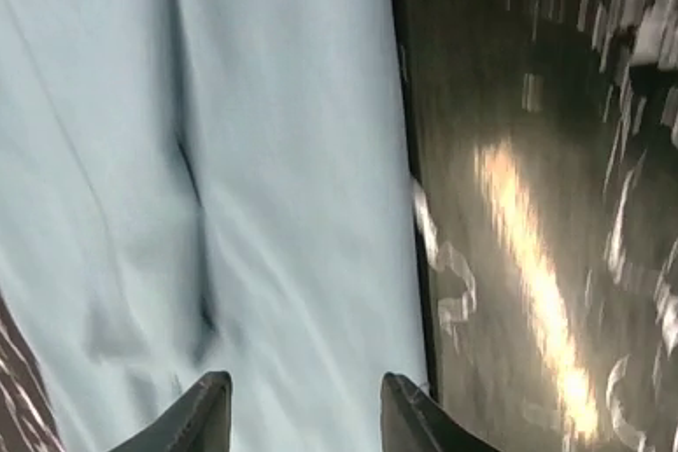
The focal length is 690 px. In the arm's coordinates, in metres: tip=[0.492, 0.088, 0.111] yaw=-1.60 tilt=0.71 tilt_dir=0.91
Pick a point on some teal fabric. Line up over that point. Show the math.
Teal fabric: pixel (155, 62)
Spot straight below the gripper: (478, 243)
Offset right in the picture ~ -0.123 m
Offset up in the picture ~ 0.048 m
Picture right, in the arm's axes = (cos(yaw), sin(yaw)) = (cos(-1.60), sin(-1.60)) = (-0.029, -1.000)
Picture up, in the arm's axes = (-sin(yaw), cos(yaw)) = (1.000, -0.029)
Move = offset right * picture right + offset up * picture up = -0.123 * (-0.029, -1.000) + 0.048 * (1.000, -0.029) = (0.052, 0.122) m
Target = tip + move = (0.492, 0.088) + (0.052, 0.122) = (0.544, 0.210) m
Distance to move = sqrt(0.052**2 + 0.122**2) = 0.133 m
Already lined up (within 0.02 m)? 0.133 >= 0.02, so no
